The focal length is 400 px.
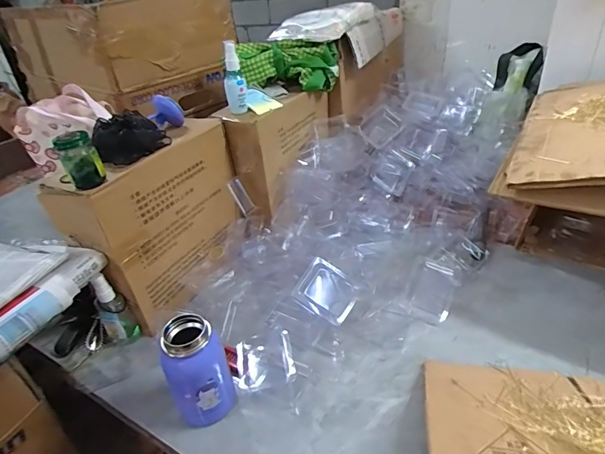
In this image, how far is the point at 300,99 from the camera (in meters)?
0.818

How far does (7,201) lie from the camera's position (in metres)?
1.293

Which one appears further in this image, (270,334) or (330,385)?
(270,334)

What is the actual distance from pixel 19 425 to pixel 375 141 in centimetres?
78.7

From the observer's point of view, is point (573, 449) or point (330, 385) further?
point (330, 385)

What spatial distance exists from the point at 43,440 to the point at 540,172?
2.771 ft

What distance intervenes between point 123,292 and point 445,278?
51.2 cm

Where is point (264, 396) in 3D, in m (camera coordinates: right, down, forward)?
(-0.053, 0.234, 0.551)

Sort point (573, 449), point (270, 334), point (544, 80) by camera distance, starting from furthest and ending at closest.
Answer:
1. point (544, 80)
2. point (270, 334)
3. point (573, 449)

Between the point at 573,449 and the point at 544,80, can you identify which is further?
the point at 544,80

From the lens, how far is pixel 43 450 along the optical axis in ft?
2.030

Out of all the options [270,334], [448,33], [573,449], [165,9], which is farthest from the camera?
[448,33]

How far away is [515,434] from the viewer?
406 millimetres

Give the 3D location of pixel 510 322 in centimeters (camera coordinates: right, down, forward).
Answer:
(32.7, 15.0, 62.6)

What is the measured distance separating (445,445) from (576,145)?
0.476 metres

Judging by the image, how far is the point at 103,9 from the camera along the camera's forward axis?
699mm

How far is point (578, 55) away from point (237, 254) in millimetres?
801

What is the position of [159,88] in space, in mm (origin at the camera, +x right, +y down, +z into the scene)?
(-298, -289, 831)

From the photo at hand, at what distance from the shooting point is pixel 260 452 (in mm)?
486

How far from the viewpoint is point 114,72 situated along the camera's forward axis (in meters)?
0.760

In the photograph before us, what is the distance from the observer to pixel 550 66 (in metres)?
0.860

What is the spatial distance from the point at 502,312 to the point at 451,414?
0.265 m

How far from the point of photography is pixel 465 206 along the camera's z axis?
0.826 m
